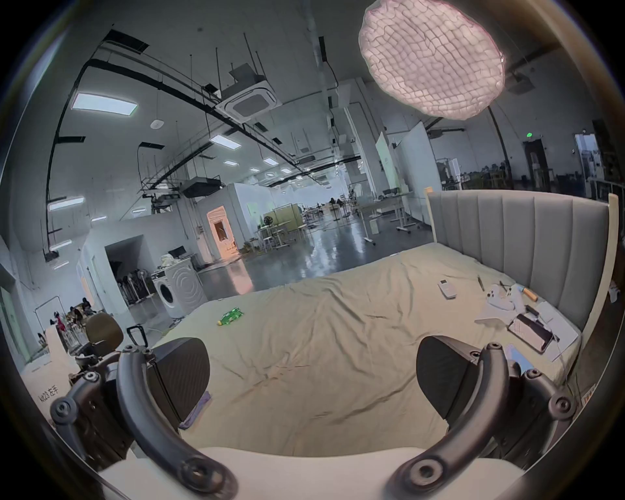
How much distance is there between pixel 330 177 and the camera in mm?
7121

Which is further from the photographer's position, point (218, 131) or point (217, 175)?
point (217, 175)

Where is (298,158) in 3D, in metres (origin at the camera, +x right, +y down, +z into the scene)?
(-0.605, -3.942, 7.300)

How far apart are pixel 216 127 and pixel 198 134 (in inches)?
45.82

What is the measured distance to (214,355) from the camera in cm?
67.6

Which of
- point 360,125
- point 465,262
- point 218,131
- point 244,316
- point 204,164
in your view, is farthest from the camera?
point 204,164

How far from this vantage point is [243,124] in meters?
4.152

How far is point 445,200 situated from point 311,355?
104.3cm

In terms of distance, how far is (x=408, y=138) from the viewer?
2696 millimetres

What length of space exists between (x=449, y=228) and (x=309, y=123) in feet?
25.913

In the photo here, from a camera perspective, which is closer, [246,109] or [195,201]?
[246,109]

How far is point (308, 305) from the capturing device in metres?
0.926

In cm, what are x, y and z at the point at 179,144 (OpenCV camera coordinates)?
(-469.5, -371.3, 468.2)

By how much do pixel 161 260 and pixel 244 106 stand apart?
3.189 metres

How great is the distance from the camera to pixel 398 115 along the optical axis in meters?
5.544

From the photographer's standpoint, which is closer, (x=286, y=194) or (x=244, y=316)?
(x=244, y=316)

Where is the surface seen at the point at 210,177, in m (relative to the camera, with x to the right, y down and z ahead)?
(-4.339, -3.086, 6.695)

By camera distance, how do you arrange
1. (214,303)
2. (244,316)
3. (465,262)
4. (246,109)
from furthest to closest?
1. (246,109)
2. (214,303)
3. (244,316)
4. (465,262)

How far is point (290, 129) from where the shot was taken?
22.264ft

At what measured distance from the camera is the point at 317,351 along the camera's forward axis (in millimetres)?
585

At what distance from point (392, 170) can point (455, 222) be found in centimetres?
342.5

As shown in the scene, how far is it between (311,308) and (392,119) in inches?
308.02

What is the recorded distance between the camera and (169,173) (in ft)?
14.989
